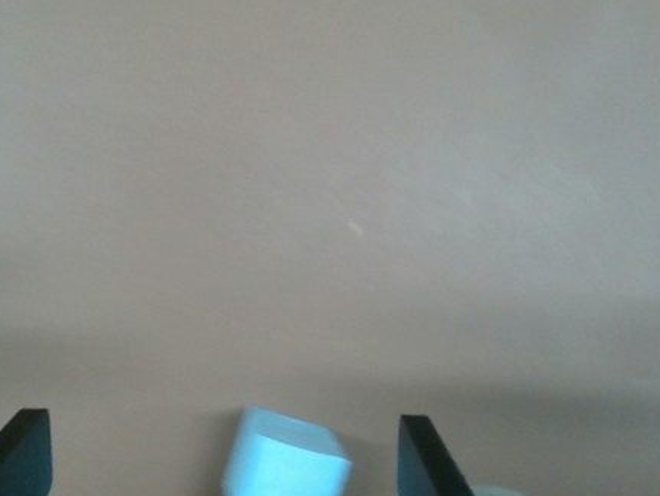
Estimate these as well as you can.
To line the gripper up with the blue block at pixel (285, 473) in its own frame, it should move 2.5 cm right and 11.2 cm down.
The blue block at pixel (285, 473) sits 22.8 cm from the gripper's fingertips.
